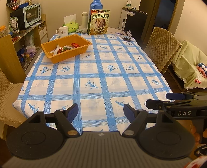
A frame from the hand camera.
1. Nearer to camera: the white mug at (x=63, y=31), or the orange tray at (x=77, y=51)?
The orange tray is the nearer one.
2. In this image, which is closer: the blue checked cloth at (x=103, y=77) or the white bottle at (x=84, y=19)?
Should be the blue checked cloth.
3. closer one? the tissue pack at (x=71, y=25) / the blue thermos at (x=96, y=5)
That would be the blue thermos.
4. Estimate the camera's range to the oven at (x=32, y=14). Use inches.
32.6 inches or so.
5. the depth at the spot at (x=70, y=128)? Use inches.
2.5 inches.
6. Is the spot at (x=23, y=104) nearer to the camera than the spot at (x=149, y=41), or the other way round?
It looks like the spot at (x=23, y=104) is nearer.
